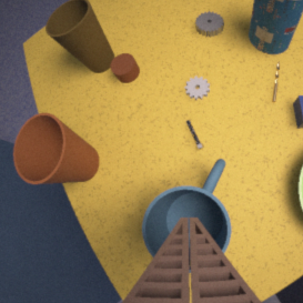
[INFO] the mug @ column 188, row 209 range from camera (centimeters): 28.1
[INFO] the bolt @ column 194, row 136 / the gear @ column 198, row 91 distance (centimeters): 6.2
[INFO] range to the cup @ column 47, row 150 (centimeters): 29.7
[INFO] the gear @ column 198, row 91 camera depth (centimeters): 30.5
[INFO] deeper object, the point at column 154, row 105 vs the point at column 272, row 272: point at column 154, row 105
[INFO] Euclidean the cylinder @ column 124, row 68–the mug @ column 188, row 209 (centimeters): 20.8
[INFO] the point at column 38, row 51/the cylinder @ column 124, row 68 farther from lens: point at column 38, row 51
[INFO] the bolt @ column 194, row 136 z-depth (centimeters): 29.4
